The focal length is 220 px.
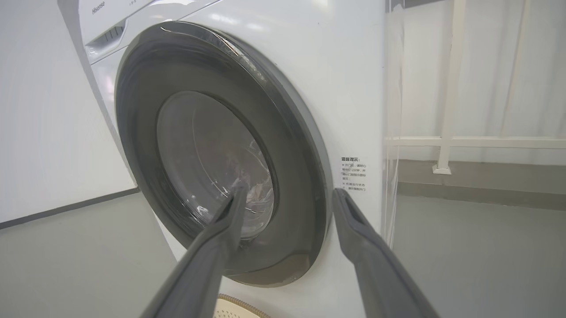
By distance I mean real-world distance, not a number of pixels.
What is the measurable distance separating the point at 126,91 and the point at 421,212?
944mm

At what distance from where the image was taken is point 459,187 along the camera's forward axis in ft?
2.543

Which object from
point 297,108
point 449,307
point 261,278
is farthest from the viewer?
point 449,307

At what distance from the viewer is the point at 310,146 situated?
0.243 metres

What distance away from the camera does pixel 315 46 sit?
22.9cm

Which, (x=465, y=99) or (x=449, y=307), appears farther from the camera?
(x=465, y=99)

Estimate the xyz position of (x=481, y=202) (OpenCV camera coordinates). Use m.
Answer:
(0.745, 0.167, 0.769)

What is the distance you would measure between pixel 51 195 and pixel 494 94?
2286mm

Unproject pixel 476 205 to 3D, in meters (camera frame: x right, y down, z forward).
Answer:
(0.721, 0.174, 0.767)

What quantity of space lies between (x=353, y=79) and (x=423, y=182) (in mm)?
781

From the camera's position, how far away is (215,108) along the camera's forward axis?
36.2cm

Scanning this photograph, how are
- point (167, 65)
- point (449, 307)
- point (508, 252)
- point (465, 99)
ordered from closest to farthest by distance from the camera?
point (167, 65)
point (449, 307)
point (508, 252)
point (465, 99)

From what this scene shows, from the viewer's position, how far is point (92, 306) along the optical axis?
669mm

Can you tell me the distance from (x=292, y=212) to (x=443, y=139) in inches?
31.91

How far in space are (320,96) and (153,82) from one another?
0.270 meters

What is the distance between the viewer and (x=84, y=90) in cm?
128.3

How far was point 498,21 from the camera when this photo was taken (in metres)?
0.651

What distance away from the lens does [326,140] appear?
0.862ft

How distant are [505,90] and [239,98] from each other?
37.63 inches

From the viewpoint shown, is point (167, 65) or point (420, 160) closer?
point (167, 65)

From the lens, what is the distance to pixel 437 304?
1.629 ft

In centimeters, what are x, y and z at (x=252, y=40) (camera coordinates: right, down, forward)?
(-3.3, -14.1, 25.9)

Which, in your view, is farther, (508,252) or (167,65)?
(508,252)
